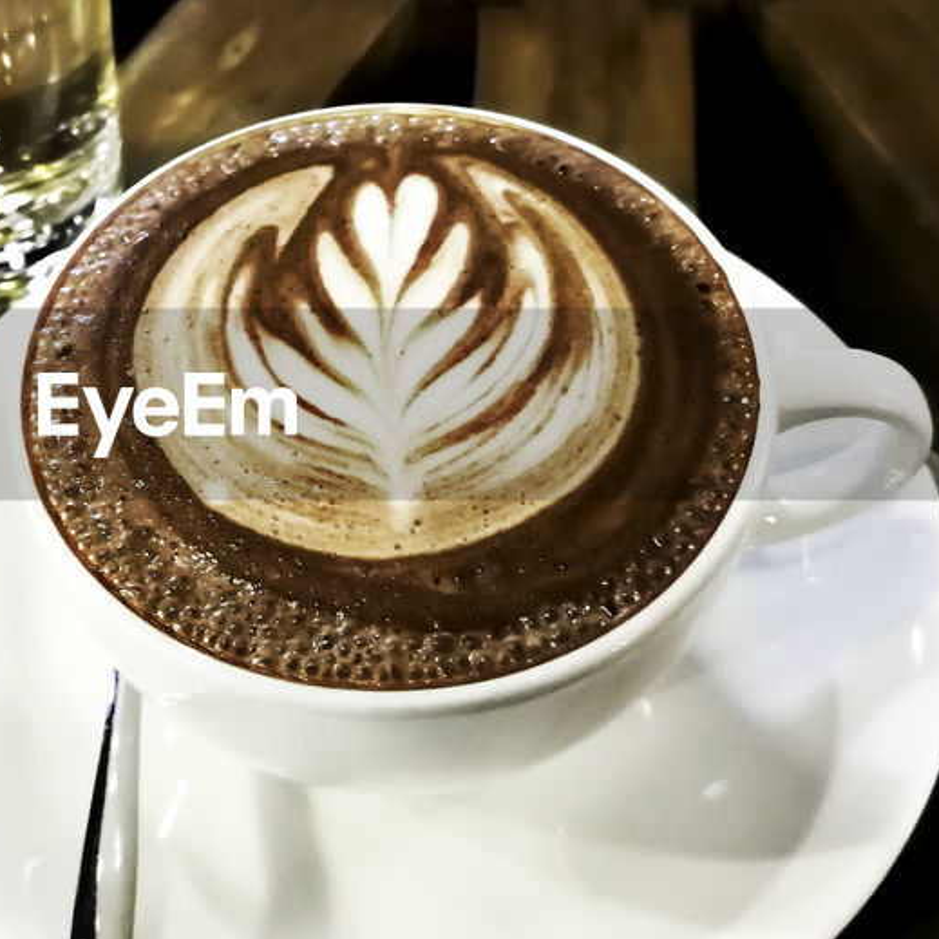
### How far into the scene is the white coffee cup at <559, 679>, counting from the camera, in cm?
Approximately 24.4 cm.

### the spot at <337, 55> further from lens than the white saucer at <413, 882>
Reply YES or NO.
YES

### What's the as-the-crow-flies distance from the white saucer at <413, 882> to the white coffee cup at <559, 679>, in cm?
Estimated: 4.3 cm.

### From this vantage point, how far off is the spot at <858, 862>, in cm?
26.1 cm from the camera.

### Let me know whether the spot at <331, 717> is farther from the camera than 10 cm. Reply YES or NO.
YES

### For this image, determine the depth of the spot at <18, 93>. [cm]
The depth is 33.7 cm.

